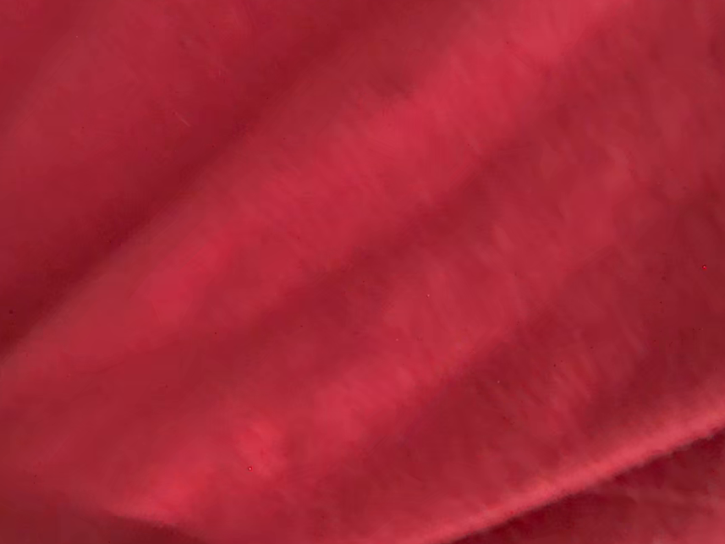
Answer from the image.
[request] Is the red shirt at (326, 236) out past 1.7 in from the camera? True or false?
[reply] True.
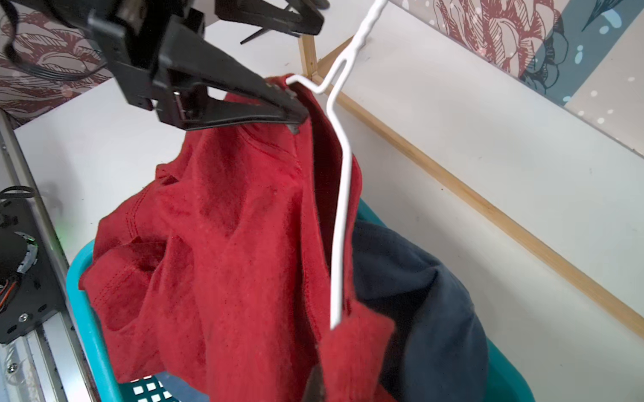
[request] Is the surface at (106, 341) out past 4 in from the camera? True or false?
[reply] True.
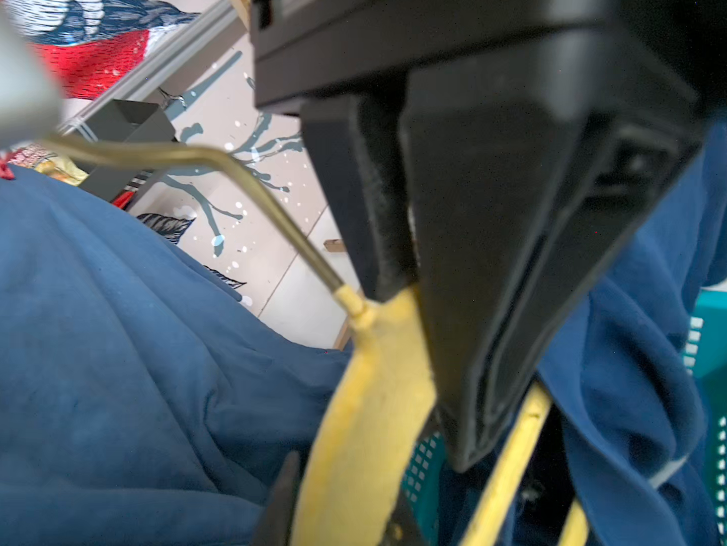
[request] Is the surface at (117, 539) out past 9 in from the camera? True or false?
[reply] False.
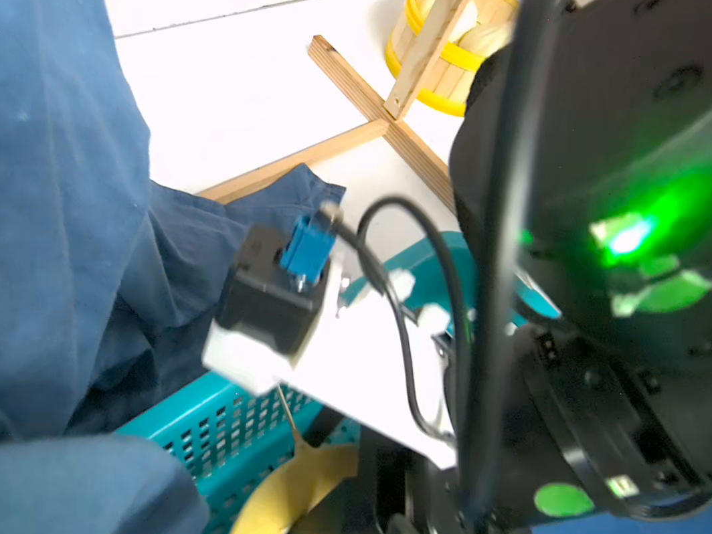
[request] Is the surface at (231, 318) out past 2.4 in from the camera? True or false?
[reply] True.
